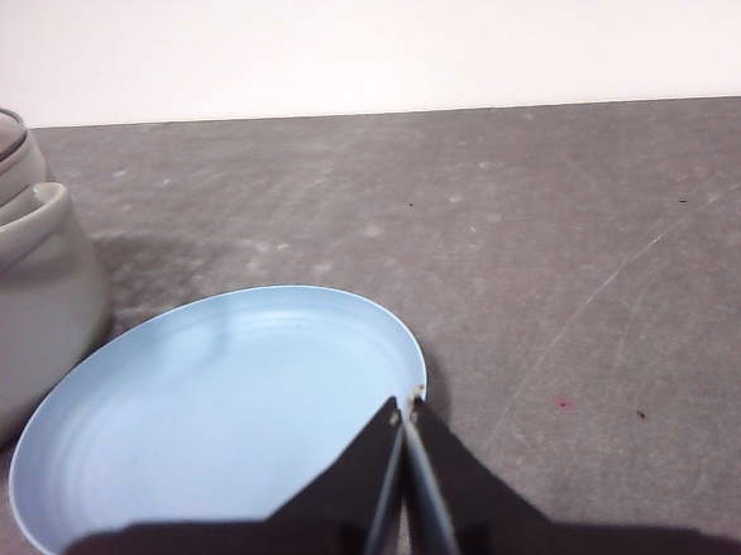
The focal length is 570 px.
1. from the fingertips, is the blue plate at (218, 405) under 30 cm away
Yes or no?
yes
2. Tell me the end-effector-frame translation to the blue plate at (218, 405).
10.2 cm to the left, 9.5 cm down and 15.8 cm forward
